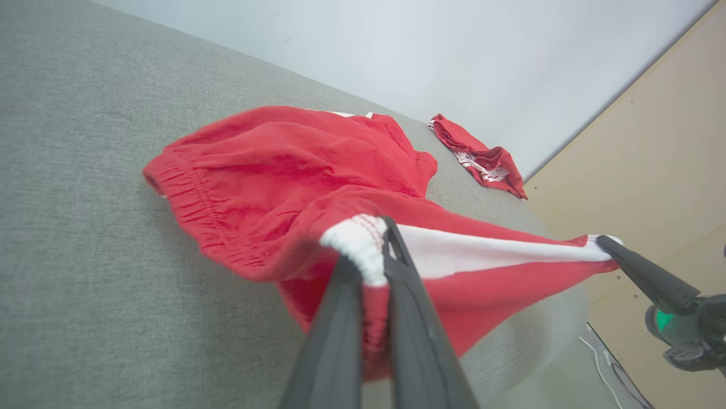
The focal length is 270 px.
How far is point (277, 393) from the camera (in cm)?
14.5
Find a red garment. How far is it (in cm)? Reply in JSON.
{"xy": [488, 162], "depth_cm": 51.0}
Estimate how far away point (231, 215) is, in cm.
16.3
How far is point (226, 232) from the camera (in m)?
0.155
